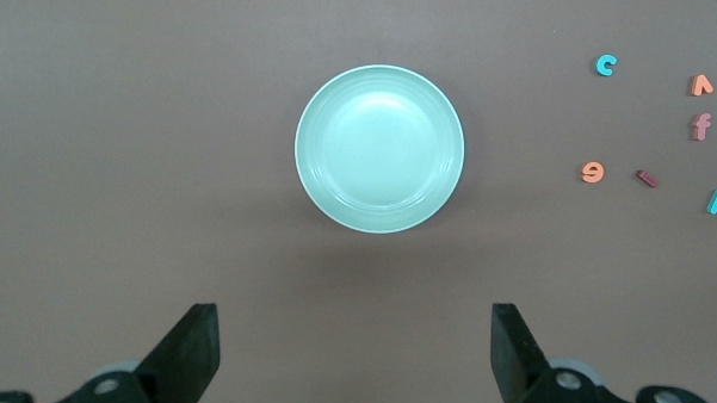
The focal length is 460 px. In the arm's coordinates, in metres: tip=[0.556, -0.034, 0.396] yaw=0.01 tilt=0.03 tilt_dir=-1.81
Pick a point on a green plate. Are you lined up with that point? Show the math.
Green plate: at (379, 148)
Spot straight below the gripper: (379, 152)
Offset right in the picture ≈ 0.001 m
Offset up in the picture ≈ 0.005 m
Picture right, in the arm's axes = (cos(yaw), sin(yaw)) = (cos(0.01), sin(0.01)) = (1.000, 0.010)
Picture up, in the arm's axes = (-sin(yaw), cos(yaw)) = (-0.010, 1.000)
Move = offset right × picture right + offset up × picture up = 0.001 × (1.000, 0.010) + 0.005 × (-0.010, 1.000) = (0.001, 0.005) m
Goal = tip + move = (0.556, -0.034) + (0.001, 0.005) = (0.557, -0.029) m
Length of the move = √(0.001² + 0.005²) = 0.005 m
Lined up (within 0.02 m)? 0.005 < 0.02, so yes
